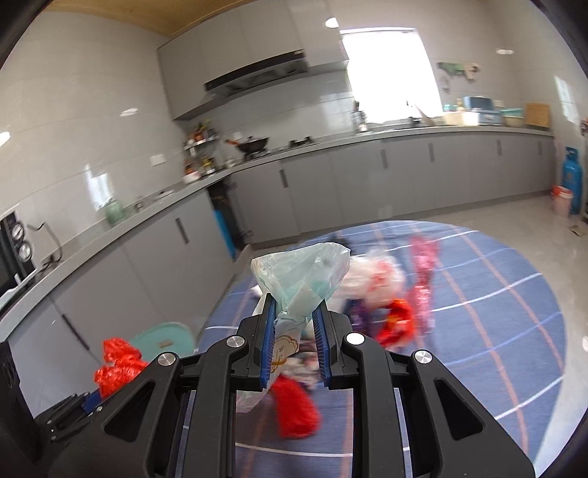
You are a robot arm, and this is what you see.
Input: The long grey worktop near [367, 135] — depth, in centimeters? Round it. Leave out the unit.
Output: 153
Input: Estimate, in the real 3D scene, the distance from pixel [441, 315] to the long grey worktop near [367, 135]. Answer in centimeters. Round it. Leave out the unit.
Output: 161
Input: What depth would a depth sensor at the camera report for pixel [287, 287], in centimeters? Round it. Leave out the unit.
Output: 11
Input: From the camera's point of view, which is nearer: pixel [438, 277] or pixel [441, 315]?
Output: pixel [441, 315]
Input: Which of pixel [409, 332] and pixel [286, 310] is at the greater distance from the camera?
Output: pixel [409, 332]
